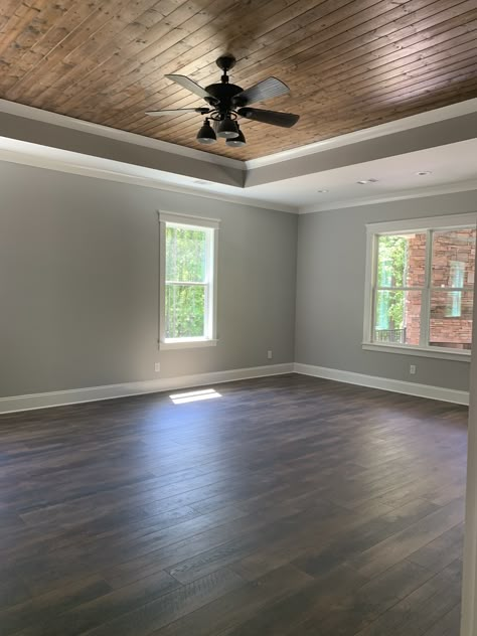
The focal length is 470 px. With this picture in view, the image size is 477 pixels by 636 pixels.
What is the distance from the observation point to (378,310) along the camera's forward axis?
6.90m

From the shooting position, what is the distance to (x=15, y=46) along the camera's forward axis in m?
3.23

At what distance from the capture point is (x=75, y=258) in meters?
5.43

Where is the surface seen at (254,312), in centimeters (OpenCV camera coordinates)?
(24, -9, 738)

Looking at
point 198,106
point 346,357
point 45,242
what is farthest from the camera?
point 346,357

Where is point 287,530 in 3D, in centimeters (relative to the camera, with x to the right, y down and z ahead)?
(28, 121, 266)

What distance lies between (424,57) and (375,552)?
3.16m

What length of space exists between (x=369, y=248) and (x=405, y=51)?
152 inches

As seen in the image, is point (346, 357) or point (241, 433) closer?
point (241, 433)

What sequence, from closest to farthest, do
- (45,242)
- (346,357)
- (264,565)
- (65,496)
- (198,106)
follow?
(264,565)
(65,496)
(198,106)
(45,242)
(346,357)

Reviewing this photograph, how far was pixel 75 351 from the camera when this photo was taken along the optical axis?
548cm

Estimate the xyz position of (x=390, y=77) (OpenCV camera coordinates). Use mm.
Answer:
(1150, -1811, 3547)

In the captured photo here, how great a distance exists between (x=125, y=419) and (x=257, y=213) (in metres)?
3.86

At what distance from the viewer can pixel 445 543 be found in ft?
8.38

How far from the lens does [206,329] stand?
6.87m

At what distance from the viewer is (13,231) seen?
4.98m

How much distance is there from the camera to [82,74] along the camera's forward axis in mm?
3607

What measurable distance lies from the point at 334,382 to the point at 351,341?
68cm

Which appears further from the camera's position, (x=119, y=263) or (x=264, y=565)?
(x=119, y=263)

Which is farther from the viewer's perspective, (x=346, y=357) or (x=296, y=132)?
(x=346, y=357)

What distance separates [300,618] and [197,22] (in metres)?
3.22

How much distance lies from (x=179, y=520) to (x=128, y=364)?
342cm

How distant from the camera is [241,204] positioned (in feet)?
23.1
